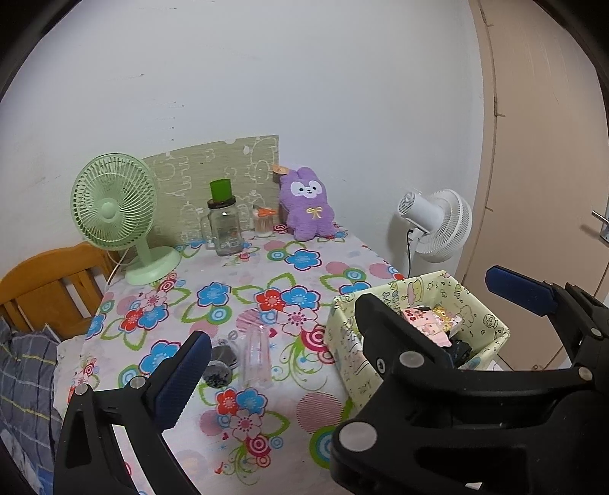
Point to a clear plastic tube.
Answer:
(258, 356)

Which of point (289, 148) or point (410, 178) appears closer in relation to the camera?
point (289, 148)

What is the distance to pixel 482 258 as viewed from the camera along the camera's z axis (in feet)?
3.388

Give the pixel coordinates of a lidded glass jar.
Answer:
(225, 229)

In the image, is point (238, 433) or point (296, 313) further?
point (296, 313)

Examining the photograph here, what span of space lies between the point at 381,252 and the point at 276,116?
682 millimetres

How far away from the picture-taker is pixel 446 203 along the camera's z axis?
0.721 metres

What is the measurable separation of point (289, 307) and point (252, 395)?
177 mm

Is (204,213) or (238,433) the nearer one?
(238,433)

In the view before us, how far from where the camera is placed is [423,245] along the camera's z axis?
30.87 inches

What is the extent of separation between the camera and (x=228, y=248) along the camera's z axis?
0.562 meters

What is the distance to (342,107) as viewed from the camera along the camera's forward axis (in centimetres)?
61.0

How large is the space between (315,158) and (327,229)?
0.785ft

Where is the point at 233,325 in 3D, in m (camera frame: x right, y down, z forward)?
(-0.124, 0.099, 0.372)

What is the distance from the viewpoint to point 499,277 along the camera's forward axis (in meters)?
0.117

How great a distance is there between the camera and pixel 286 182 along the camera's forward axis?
630 mm

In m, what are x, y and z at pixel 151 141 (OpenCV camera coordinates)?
(-0.422, -0.340, 0.464)

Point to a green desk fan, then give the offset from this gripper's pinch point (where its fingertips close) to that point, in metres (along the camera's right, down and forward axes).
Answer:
(118,213), offset (-0.369, -0.138, 0.210)

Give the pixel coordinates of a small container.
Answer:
(263,221)

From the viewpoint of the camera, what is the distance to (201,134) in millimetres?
516

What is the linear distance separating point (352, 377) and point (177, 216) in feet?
2.057
